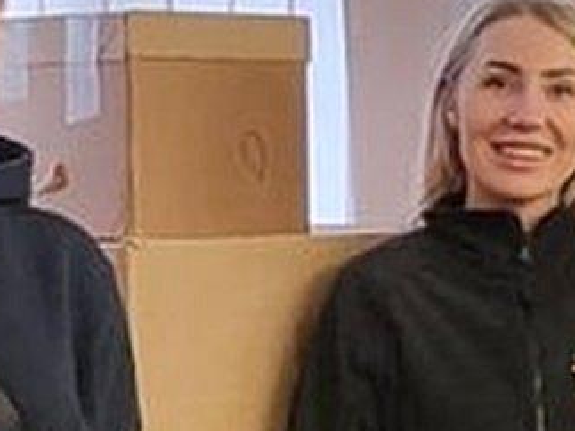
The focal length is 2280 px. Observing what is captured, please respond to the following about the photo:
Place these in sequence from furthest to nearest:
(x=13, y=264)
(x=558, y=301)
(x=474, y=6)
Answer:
(x=474, y=6)
(x=558, y=301)
(x=13, y=264)

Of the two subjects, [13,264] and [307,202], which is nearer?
[13,264]

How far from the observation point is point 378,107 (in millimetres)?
2747

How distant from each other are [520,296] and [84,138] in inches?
17.8

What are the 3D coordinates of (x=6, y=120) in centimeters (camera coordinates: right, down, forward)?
(-29, -10, 235)

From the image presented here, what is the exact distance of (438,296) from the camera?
2131mm

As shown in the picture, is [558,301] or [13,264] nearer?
[13,264]

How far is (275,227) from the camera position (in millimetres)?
2299

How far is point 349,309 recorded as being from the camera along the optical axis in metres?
2.13

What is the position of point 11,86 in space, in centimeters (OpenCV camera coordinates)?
(-28, -13, 234)

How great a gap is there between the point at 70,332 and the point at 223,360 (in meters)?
0.34

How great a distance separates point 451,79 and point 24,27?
0.44 meters

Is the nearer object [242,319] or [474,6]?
[242,319]

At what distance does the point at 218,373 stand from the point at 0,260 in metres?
0.39

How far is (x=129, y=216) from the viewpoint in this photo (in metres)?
2.19

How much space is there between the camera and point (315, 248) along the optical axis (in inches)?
87.4

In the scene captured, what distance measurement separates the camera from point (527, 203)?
2.17 m

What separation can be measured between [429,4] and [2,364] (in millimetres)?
1039

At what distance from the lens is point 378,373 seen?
6.89 feet

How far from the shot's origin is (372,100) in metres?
2.75

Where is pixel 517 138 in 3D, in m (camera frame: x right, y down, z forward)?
(0.22, -0.07, 2.16)

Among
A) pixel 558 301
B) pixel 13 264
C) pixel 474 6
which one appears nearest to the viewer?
pixel 13 264

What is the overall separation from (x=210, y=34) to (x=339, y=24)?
968 millimetres
